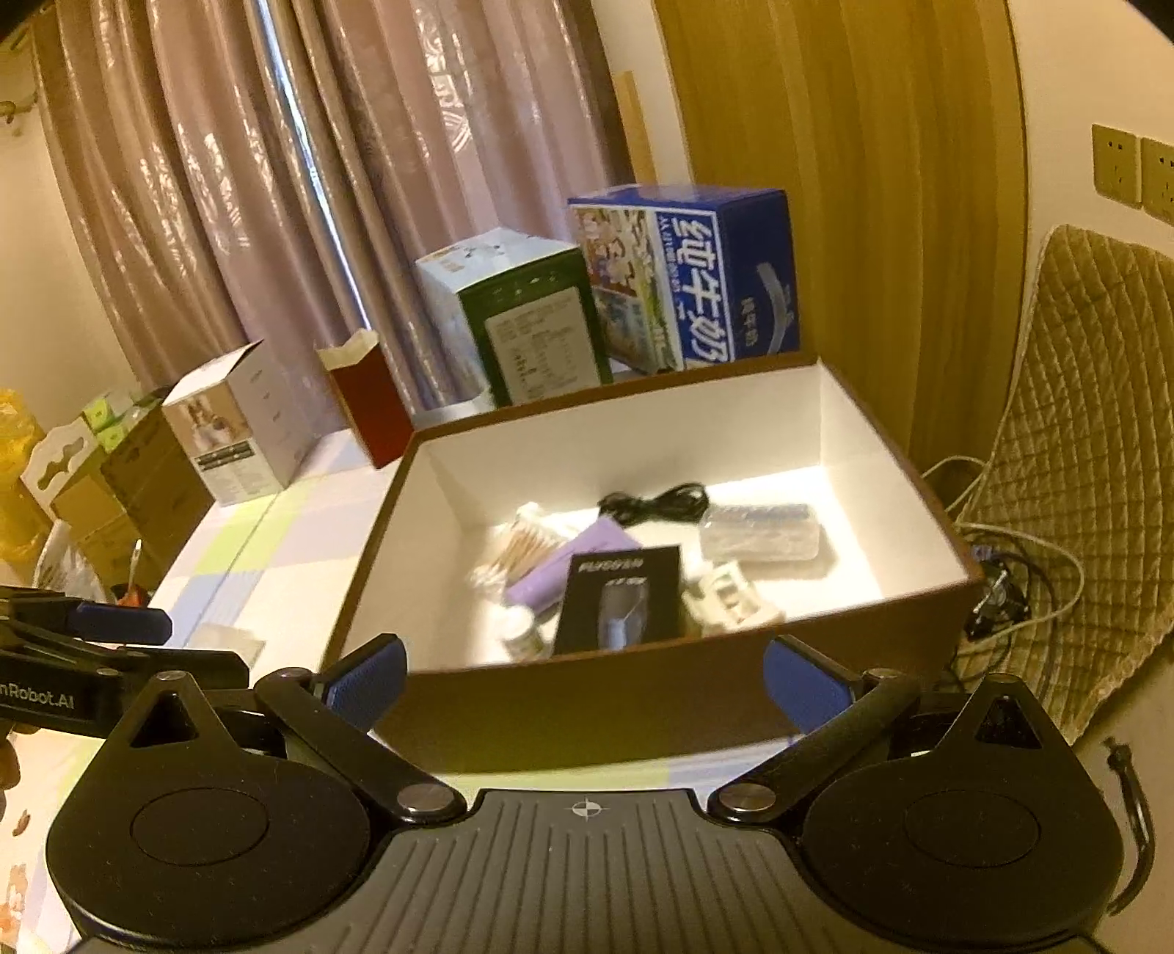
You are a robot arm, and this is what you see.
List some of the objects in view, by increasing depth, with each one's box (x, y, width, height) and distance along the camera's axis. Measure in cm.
1. brown cardboard box: [325, 355, 657, 418]; 32.7 cm
2. white plastic part: [682, 562, 102, 74]; 34.5 cm
3. black product box: [553, 546, 132, 109]; 35.3 cm
4. purple package: [505, 517, 135, 97]; 40.6 cm
5. black coiled cable: [598, 483, 111, 44]; 44.7 cm
6. green white box: [417, 227, 194, 179]; 48.3 cm
7. blue milk carton box: [569, 185, 231, 189]; 49.7 cm
8. white product box: [164, 341, 152, 164]; 59.6 cm
9. brown cardboard box: [53, 407, 159, 182]; 104.4 cm

